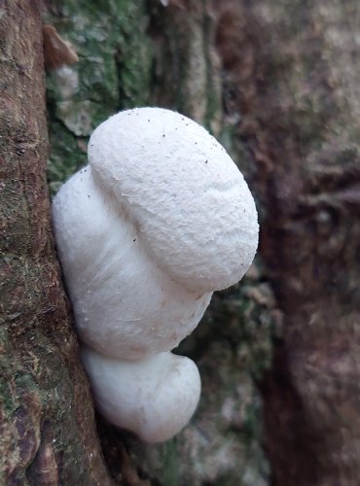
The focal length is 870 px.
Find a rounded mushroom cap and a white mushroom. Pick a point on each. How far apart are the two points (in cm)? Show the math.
Rounded mushroom cap: pixel (178, 195), depth: about 23.9 cm
White mushroom: pixel (149, 251), depth: about 24.7 cm
Offset in the image plane: about 1.7 cm
Depth offset = 24.7 - 23.9 = 0.8 cm
Total distance = sqrt(offset in the image plane^2 + depth offset^2) = sqrt(1.7^2 + 0.8^2) = 1.9 cm
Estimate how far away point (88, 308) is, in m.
0.261
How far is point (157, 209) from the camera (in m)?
0.239
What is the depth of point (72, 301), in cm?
26.3
